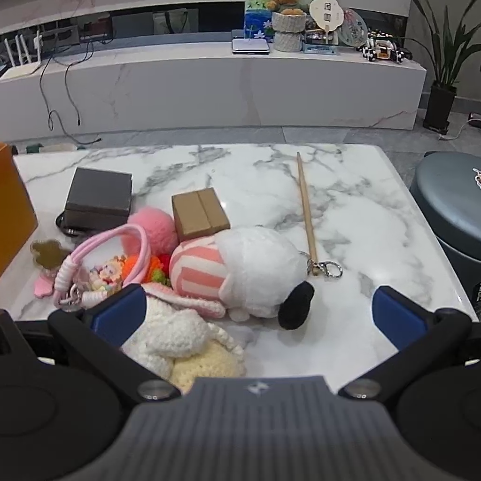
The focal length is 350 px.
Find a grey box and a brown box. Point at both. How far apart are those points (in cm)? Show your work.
Grey box: at (100, 196), depth ≈ 36.1 cm
Brown box: at (201, 213), depth ≈ 32.0 cm
Gap across the image ≈ 12.4 cm
Depth gap = 36.1 − 32.0 = 4.1 cm
Distance = √(gap across the image² + depth gap²) = √(12.4² + 4.1²) = 13.1 cm
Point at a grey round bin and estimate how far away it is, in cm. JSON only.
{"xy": [478, 212], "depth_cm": 43.3}
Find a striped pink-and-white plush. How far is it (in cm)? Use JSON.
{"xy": [238, 273], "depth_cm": 26.4}
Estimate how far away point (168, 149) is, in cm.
51.9
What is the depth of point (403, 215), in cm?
41.9
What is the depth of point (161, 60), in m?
1.232
